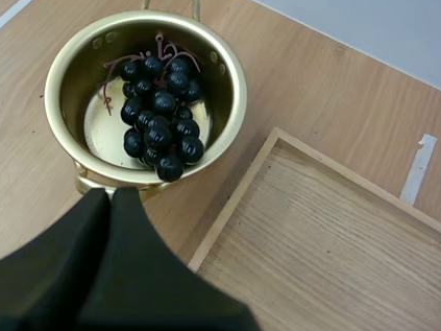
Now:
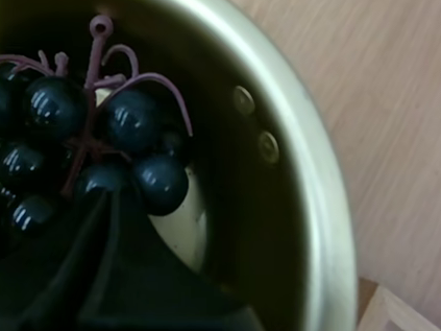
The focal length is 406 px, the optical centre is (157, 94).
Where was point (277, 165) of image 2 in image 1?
[225, 74]
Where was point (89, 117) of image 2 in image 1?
[163, 71]
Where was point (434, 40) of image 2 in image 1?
[307, 48]
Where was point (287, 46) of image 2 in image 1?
[240, 54]
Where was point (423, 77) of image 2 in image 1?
[302, 63]
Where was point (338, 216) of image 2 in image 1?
[239, 77]
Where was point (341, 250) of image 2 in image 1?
[240, 84]
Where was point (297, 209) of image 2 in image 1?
[230, 80]
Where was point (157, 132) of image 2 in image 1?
[186, 74]
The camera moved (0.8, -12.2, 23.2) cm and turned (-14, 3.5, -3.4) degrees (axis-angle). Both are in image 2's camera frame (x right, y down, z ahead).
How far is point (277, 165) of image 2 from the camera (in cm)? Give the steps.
Match in image 1: (225, 74)
Lens distortion: small
With the camera's turn undone = (225, 74) rotated by (14, -3.5, 3.4) degrees = (206, -25)
Disparity in y = -25 - 165 = -190 px
Pixels from centre = -25 - 94 = -119 px
Depth = (focal length * move down - pixels from centre * move ahead) / disparity = (406 * (-12.2) - (-119) * 23.2) / (-190) = (-4953.2 - (-2760.8)) / (-190) = -2192.4 / (-190) = 11.5 cm
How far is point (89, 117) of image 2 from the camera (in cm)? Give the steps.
Match in image 1: (163, 71)
Lens distortion: small
With the camera's turn undone = (163, 71) rotated by (14, -3.5, 3.4) degrees = (142, -32)
Disparity in y = -32 - 117 = -149 px
Pixels from centre = -32 - 94 = -126 px
Depth = (focal length * move down - pixels from centre * move ahead) / disparity = (406 * (-12.2) - (-126) * 23.2) / (-149) = (-4953.2 - (-2923.2)) / (-149) = -2030 / (-149) = 13.6 cm
